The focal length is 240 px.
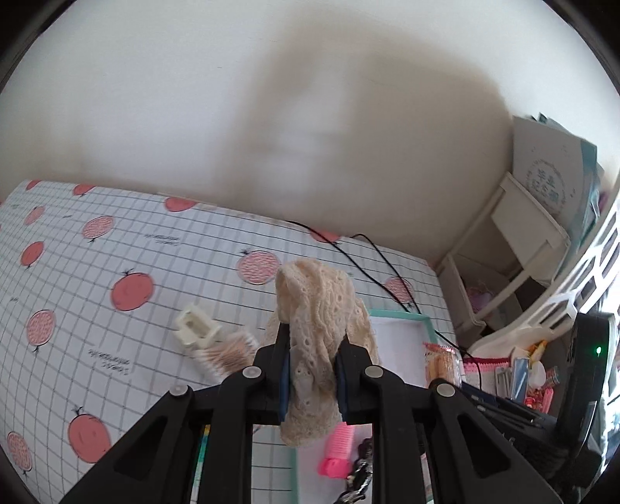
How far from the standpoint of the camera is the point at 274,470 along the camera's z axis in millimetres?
184

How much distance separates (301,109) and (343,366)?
16.21 inches

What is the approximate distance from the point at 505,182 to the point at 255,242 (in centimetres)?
55.3

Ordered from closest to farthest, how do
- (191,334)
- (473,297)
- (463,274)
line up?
(191,334) < (473,297) < (463,274)

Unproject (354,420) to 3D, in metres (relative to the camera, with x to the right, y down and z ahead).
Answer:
(0.014, 0.047, 0.061)

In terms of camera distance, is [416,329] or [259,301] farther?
[416,329]

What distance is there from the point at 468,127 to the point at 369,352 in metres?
0.484

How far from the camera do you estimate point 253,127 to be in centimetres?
37.4

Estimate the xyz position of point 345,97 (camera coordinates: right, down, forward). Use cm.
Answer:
(6.2, -28.9, 32.8)

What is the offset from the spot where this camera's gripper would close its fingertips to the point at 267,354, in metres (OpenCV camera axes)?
(-0.016, -0.001, -0.042)

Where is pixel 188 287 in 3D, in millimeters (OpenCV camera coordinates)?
(-166, 28, 299)

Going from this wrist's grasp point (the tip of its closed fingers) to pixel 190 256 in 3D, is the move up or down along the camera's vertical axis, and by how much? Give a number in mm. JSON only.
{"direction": "up", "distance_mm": 51}

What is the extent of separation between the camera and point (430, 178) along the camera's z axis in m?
0.429

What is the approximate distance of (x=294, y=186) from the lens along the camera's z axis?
0.466 meters

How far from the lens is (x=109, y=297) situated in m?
0.243

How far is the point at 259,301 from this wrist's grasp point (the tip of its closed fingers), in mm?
204

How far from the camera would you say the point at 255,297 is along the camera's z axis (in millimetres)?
324

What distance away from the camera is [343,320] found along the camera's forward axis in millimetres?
87

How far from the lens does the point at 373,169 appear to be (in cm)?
42.9

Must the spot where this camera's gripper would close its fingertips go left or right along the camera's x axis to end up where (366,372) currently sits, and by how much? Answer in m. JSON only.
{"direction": "right", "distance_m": 0.020}

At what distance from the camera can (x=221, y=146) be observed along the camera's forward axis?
0.399 meters

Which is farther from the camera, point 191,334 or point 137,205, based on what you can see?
point 137,205

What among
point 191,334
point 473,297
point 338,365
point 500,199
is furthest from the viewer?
point 473,297

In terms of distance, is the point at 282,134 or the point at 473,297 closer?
the point at 282,134

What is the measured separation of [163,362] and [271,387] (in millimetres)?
232

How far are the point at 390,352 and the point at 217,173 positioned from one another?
1.506ft

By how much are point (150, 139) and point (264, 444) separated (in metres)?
0.567
